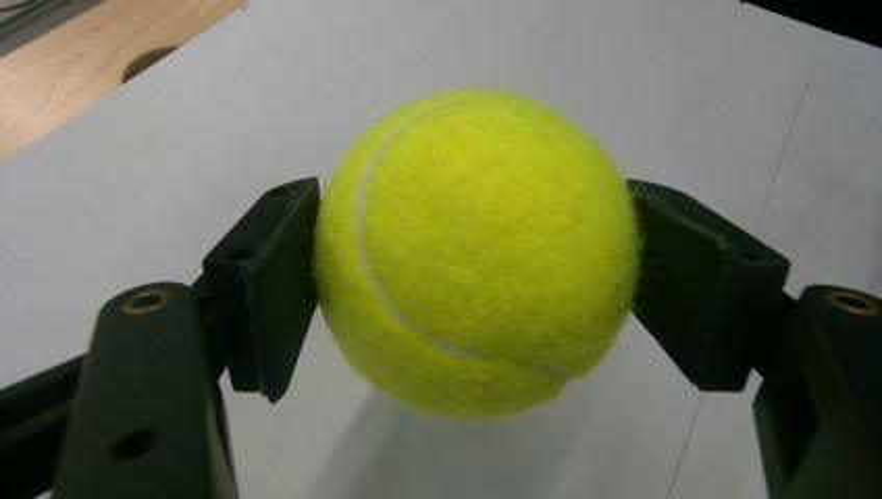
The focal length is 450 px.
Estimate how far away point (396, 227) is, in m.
0.086
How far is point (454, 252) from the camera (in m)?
0.083
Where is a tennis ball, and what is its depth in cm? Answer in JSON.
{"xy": [479, 240], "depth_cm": 8.3}
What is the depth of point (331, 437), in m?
0.151
